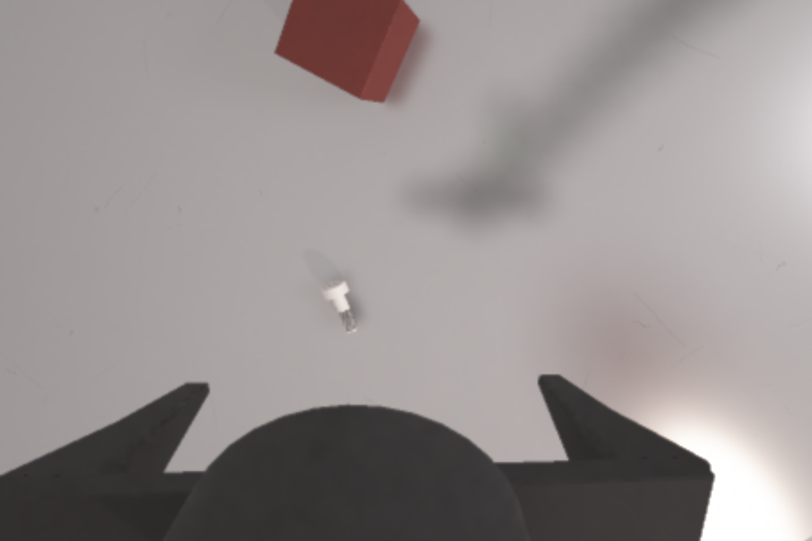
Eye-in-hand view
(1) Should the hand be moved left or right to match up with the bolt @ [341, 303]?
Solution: Left.
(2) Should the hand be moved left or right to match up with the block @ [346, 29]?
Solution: Left.
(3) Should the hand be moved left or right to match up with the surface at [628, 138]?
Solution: Right.
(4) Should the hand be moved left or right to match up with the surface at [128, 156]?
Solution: Left.
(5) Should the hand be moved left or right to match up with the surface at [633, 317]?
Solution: Right.
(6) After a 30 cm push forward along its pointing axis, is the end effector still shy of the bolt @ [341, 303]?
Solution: Nope.
